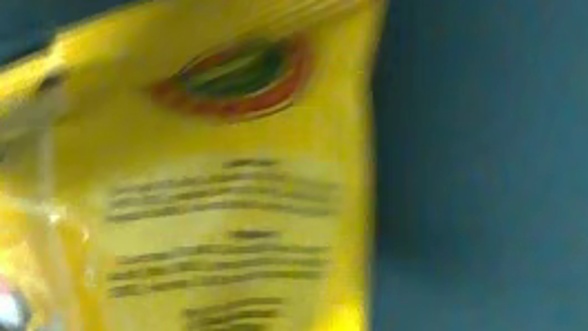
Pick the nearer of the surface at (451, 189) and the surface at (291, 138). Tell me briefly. the surface at (291, 138)
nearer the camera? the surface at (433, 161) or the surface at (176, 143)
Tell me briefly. Closer: the surface at (176, 143)
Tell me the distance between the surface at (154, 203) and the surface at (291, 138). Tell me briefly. Estimated: 25 millimetres.
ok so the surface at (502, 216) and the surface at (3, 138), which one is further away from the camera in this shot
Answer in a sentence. It would be the surface at (502, 216).
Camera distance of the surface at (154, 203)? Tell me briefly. 105 millimetres or so.
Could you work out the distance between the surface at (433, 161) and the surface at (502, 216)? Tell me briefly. About 18 millimetres apart.
